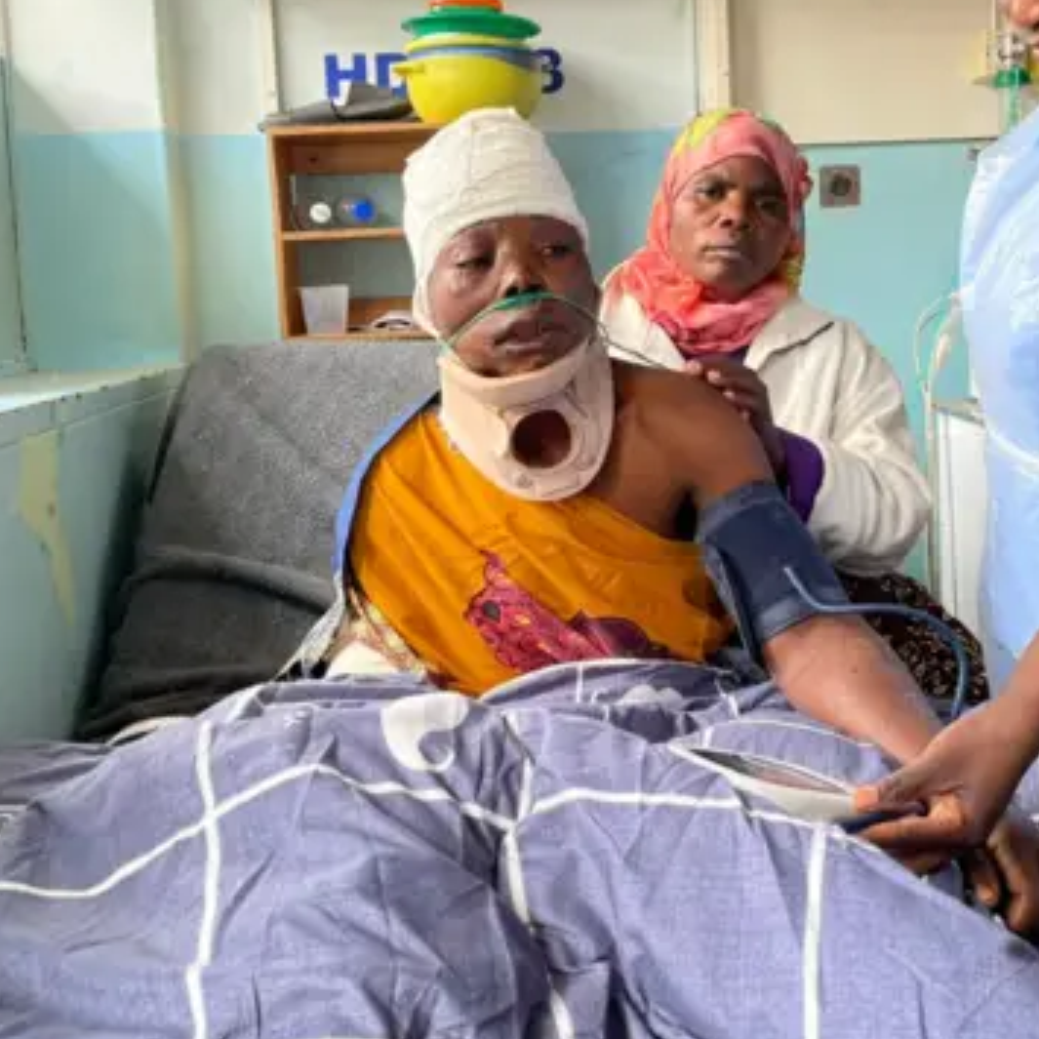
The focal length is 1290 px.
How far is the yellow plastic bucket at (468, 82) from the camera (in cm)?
252.1
